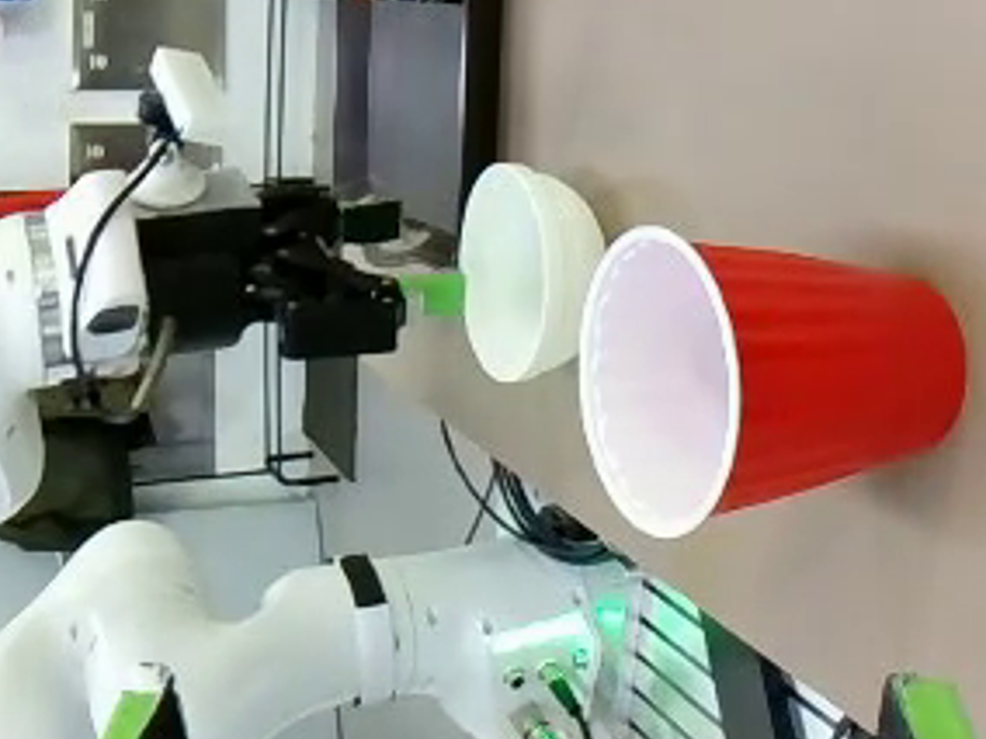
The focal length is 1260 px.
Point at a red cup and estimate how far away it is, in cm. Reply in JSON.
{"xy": [751, 379], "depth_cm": 35.2}
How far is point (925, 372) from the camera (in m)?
0.399
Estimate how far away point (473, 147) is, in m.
0.754
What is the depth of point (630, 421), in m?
0.427
